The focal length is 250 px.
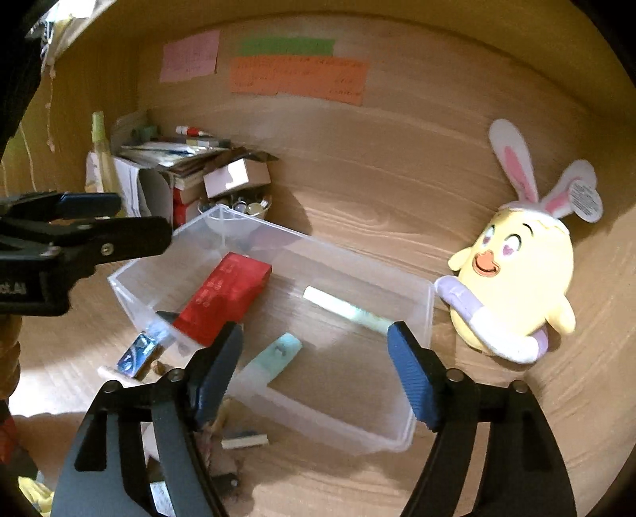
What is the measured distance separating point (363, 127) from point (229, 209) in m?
0.200

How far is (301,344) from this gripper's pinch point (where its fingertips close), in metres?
0.103

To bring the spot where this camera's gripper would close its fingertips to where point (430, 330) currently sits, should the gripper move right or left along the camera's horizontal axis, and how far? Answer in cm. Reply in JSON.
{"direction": "right", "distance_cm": 9.2}

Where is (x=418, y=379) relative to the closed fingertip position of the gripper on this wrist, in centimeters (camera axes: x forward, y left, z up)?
(-5.3, -3.7, -0.6)

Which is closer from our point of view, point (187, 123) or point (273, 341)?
point (273, 341)

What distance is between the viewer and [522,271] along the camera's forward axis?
6.74 inches

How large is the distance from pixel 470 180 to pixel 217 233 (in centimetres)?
33.6

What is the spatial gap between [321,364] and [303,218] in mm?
236

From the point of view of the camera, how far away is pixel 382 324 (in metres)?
0.251

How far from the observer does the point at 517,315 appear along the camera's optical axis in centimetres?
17.1

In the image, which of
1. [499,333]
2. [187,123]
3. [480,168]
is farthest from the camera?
[187,123]

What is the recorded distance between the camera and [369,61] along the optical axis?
223 mm

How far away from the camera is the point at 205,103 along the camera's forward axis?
0.319 meters

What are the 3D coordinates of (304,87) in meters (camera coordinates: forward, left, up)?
(0.269, 0.012, 0.239)

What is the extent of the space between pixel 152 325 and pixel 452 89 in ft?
1.308

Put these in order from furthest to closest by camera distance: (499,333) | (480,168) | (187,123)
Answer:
(187,123) → (480,168) → (499,333)

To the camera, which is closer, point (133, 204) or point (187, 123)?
point (133, 204)

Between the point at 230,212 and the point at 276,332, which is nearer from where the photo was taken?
the point at 276,332

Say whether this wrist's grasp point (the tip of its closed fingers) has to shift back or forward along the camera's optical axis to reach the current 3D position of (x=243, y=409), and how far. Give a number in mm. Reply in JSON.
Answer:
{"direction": "forward", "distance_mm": 47}

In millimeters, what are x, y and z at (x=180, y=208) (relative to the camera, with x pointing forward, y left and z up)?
(319, 198, 82)

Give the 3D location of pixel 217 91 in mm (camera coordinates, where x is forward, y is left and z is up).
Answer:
(302, 155, 278)

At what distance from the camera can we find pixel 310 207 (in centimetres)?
37.2

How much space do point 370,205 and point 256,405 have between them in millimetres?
289

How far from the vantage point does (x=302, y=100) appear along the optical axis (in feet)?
0.926

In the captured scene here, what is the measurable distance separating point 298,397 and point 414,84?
1.196 feet

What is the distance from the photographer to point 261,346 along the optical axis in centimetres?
22.7

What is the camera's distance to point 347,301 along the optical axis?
284 mm
